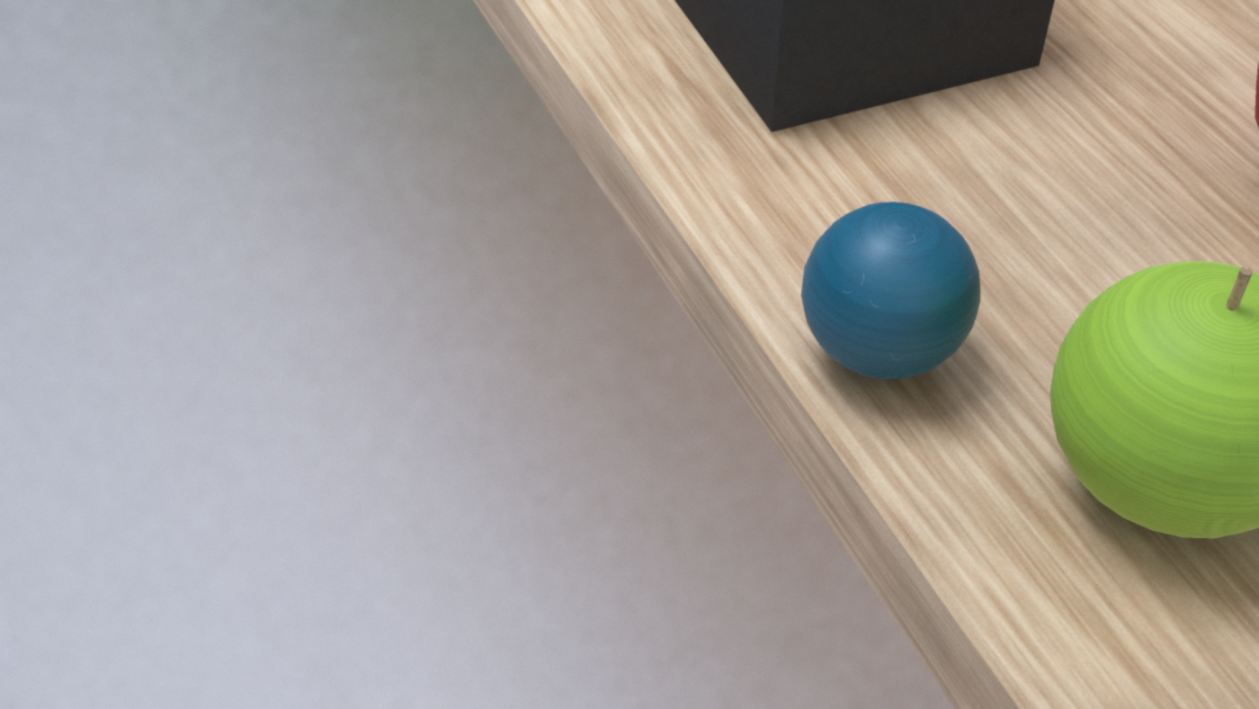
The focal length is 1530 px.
Checking: how far is the surface at (x=689, y=17) from my camera right now?
(1) 48.4cm (2) 85.3cm
Answer:
1
Is the ball at (x=891, y=290) less than 20cm from the camera?
(1) Yes (2) No
Answer:
2
What's the camera depth reading for the surface at (x=859, y=372)?
(1) 25.3cm (2) 17.4cm (3) 53.6cm (4) 36.8cm
Answer:
4
